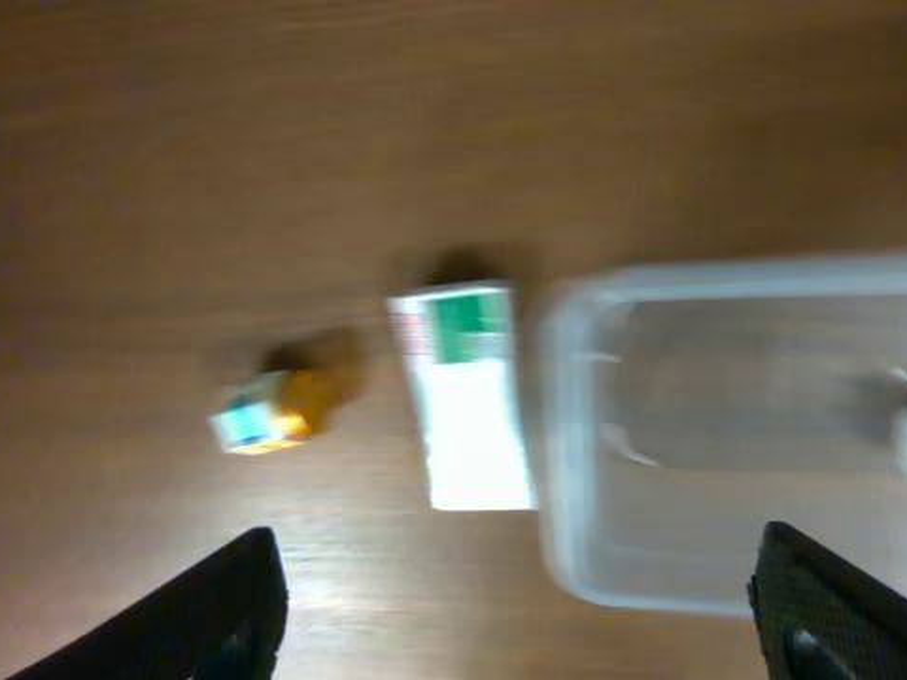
### Is the container at (735, 371) currently left of the gripper? (yes/no)
no

### What 3D move in camera directions (left/right, up/down, forward/back) takes the container at (735, 371) to the position of the green label at (467, 318)?
5.3 inches to the left, 1.0 inches up, 0.4 inches back

